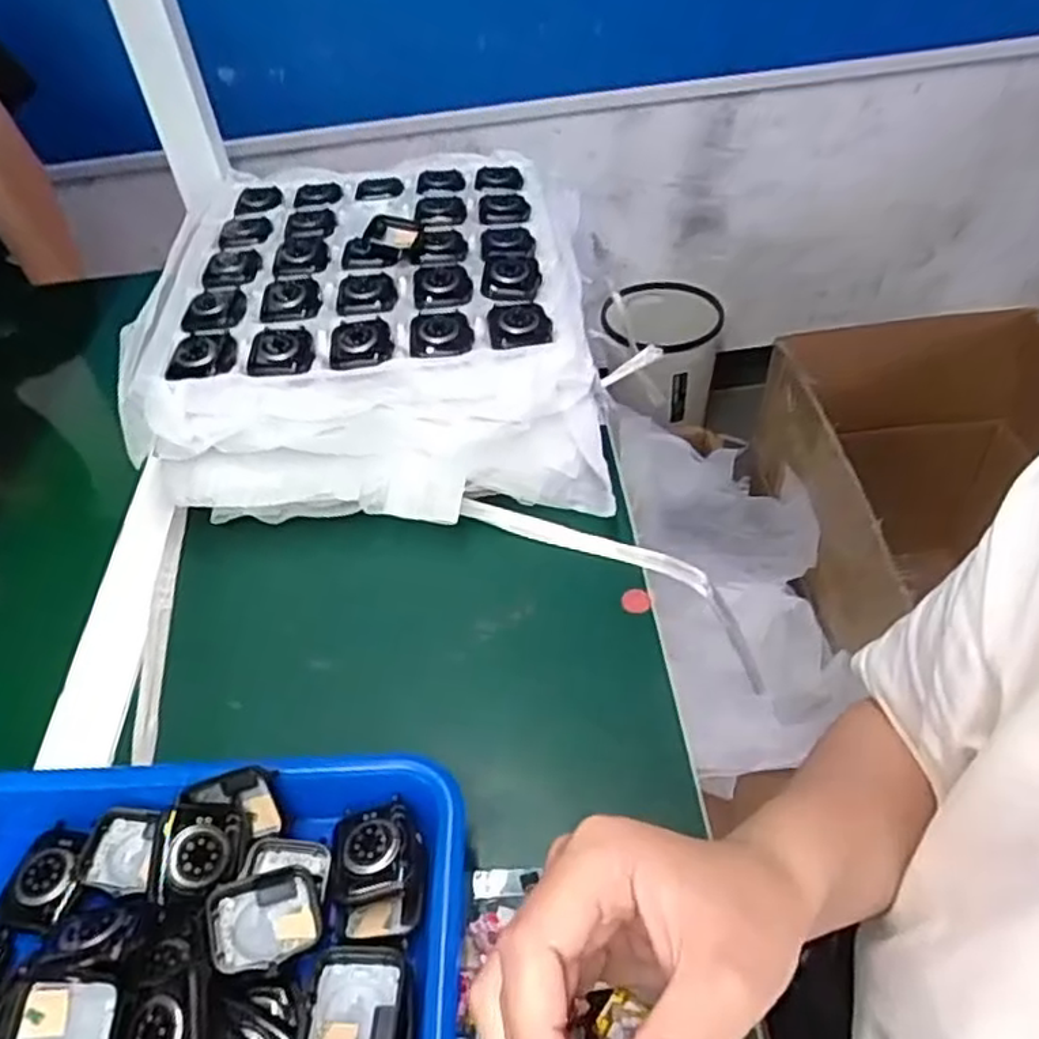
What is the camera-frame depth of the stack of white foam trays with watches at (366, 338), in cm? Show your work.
Opposite edges: (118, 351), (592, 351)
True size across the view ≈ 33.0 cm
Apparent size = 592 − 118 = 474 px
Focal length ≈ 810 px
Distance from the camera = focal length × true size ÷ apparent size = 810 × 33.0 ÷ 474 = 56.4 cm
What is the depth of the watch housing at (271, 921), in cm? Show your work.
Opposite edges: (206, 920), (322, 920)
True size across the view ≈ 4.6 cm
Apparent size = 322 − 206 = 116 px
Distance from the camera = focal length × true size ÷ apparent size = 810 × 4.6 ÷ 116 = 32.1 cm
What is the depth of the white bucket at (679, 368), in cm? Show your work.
Opposite edges: (674, 281), (674, 424)
True size across the view ≈ 22.5 cm
Apparent size = 424 − 281 = 143 px
Distance from the camera = focal length × true size ÷ apparent size = 810 × 22.5 ÷ 143 = 127.4 cm
